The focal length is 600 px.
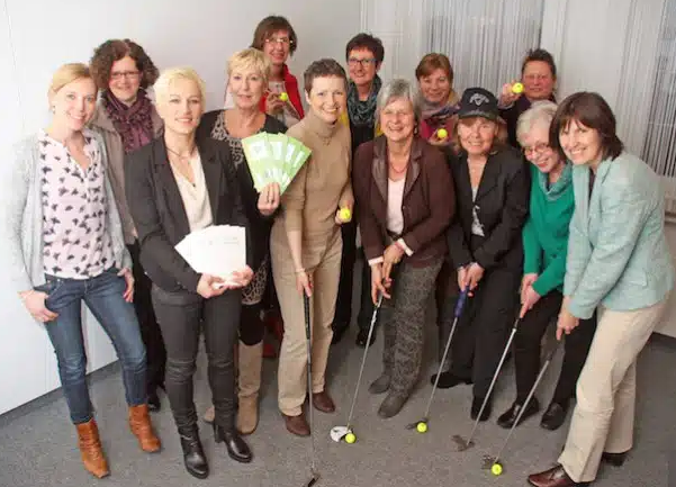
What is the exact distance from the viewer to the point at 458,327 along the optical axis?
10.1ft

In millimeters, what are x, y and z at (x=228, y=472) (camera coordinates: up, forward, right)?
(-945, 2492, -449)

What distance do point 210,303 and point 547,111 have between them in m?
1.51

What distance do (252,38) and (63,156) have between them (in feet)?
6.25

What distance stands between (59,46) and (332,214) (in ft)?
4.67

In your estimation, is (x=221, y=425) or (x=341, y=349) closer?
(x=221, y=425)

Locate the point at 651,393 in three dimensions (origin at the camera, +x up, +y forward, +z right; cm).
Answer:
(-77, 313, 162)

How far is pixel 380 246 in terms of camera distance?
268 centimetres

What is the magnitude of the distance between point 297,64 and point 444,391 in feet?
7.73

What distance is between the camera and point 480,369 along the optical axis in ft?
9.31

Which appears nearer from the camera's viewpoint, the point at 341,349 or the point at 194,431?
the point at 194,431

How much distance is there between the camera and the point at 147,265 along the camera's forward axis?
7.06ft

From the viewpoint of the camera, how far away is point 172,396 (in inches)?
93.0

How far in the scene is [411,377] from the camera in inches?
114

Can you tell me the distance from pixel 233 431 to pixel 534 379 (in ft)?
4.60

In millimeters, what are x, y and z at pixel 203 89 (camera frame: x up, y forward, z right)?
(543, 2130, -475)

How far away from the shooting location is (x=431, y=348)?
138 inches

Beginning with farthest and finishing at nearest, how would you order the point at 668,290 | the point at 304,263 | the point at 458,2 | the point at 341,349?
the point at 458,2 → the point at 341,349 → the point at 304,263 → the point at 668,290

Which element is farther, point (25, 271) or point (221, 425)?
point (221, 425)

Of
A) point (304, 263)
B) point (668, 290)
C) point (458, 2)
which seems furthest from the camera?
point (458, 2)

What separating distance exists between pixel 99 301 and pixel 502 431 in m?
1.85

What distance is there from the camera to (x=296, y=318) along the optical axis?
261cm

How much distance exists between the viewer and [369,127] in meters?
3.19
